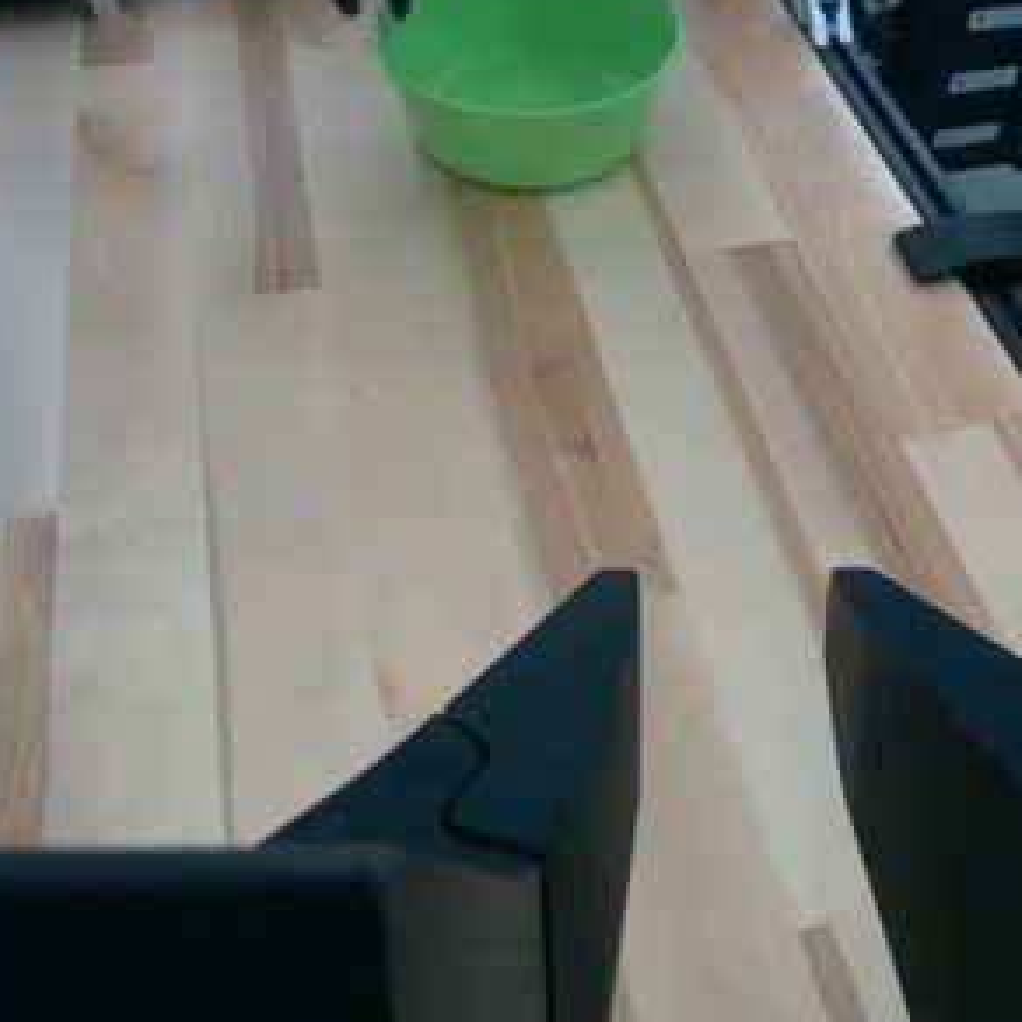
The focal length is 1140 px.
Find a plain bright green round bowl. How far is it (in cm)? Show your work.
Pixel: (533, 47)
Endpoints: (386, 66), (666, 66)
Apparent size = 666 - 386 = 280 px
True size ≈ 11.3 cm
Distance = focal length × true size / apparent size = 1140 × 11.3 / 280 = 46.0 cm
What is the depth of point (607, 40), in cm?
48.1
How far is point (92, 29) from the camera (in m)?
0.506
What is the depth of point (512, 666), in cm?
8.3
